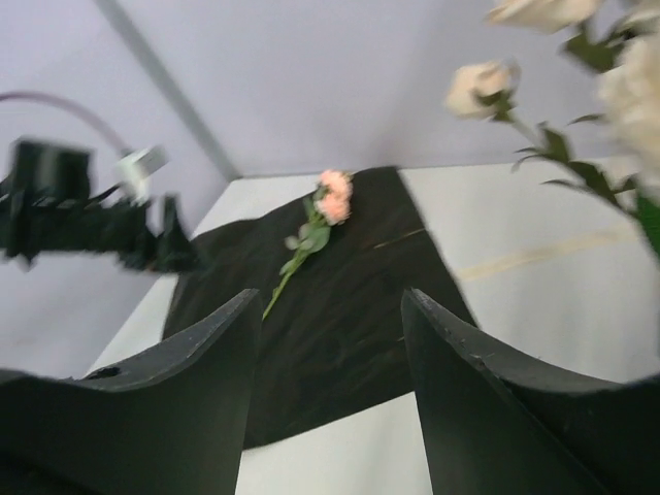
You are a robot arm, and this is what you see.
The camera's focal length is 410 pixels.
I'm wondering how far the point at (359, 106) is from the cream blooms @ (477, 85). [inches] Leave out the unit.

20.9

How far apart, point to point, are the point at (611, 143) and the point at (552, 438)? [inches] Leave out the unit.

28.6

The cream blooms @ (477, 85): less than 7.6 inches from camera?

No.

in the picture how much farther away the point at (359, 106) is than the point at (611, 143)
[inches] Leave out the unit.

6.1

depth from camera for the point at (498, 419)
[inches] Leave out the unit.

2.5

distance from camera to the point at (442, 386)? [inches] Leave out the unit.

3.7

